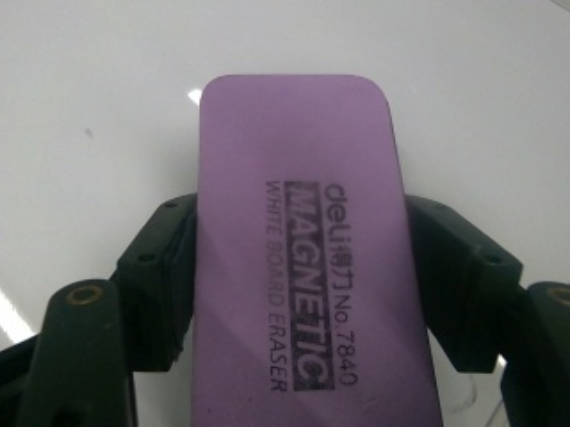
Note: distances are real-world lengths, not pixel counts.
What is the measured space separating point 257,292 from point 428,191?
7.5cm

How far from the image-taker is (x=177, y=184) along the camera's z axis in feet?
0.401

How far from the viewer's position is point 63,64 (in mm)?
134

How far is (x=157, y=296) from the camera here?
69 mm

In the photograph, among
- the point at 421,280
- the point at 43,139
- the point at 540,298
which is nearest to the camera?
the point at 540,298

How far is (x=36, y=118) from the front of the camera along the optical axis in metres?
0.125

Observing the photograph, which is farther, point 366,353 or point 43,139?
point 43,139

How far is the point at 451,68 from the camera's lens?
15.0 centimetres

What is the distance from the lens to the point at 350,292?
85mm

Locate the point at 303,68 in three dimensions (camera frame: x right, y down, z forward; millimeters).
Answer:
(7, -54, 144)

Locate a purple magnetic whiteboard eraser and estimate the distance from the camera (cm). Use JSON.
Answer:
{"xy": [307, 258], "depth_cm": 8.6}

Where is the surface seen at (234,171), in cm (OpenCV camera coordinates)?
(-1.2, -1.0, 9.2)

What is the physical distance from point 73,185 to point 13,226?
0.021m

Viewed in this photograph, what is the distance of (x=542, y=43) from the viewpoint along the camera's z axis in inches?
6.23

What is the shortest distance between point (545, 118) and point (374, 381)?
123 mm

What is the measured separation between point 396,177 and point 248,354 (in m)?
0.054

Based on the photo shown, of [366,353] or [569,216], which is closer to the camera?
[366,353]

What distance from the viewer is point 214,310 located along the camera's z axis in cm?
8.2
